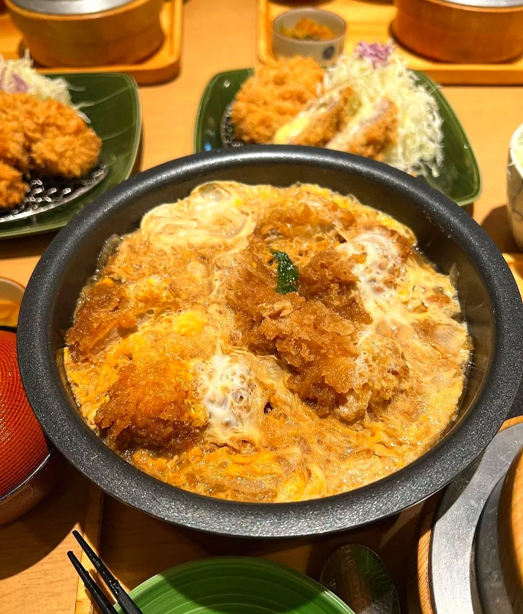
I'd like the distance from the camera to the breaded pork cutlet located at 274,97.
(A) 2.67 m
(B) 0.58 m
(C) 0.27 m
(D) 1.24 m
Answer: B
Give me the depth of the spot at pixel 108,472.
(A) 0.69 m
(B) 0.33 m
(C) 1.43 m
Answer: B
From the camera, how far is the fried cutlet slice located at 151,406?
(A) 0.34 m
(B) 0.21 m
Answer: A
